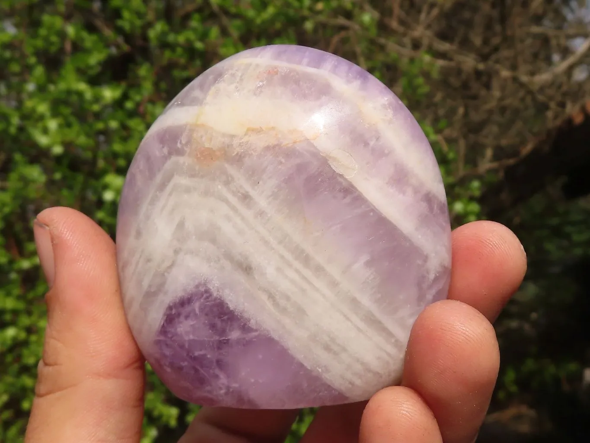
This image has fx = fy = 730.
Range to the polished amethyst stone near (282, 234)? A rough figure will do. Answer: 14 centimeters.
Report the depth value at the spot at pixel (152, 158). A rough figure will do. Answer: 15 centimeters.
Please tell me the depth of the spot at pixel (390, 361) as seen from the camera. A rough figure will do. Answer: 14 centimeters.
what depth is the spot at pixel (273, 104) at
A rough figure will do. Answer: 14 centimeters.
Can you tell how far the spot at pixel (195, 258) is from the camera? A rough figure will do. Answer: 14 centimeters.
